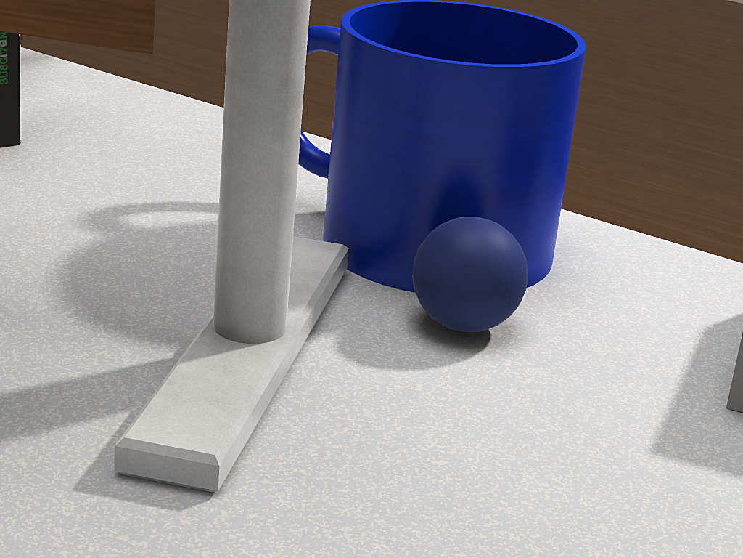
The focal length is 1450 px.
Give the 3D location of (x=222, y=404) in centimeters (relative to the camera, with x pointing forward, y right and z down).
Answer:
(41.9, -4.3, 3.6)

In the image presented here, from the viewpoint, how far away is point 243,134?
0.427 metres

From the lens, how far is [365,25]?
556 millimetres

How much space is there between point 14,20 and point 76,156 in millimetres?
209

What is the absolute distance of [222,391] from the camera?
425 mm

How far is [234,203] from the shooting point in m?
0.437

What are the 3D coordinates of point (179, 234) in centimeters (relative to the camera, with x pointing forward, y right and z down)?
(55.9, -7.4, -1.7)

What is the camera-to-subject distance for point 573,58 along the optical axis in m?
0.513

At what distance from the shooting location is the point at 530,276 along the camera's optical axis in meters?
0.542

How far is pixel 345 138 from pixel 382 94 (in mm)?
29

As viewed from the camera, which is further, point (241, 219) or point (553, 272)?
point (553, 272)

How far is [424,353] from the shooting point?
0.486 metres

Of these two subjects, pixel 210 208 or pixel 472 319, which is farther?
pixel 210 208

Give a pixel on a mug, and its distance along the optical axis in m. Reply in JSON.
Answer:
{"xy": [445, 128], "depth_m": 0.503}

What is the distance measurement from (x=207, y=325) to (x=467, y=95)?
0.121 m

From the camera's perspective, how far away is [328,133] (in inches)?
129.58

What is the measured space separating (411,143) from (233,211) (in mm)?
93

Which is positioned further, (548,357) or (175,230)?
(175,230)
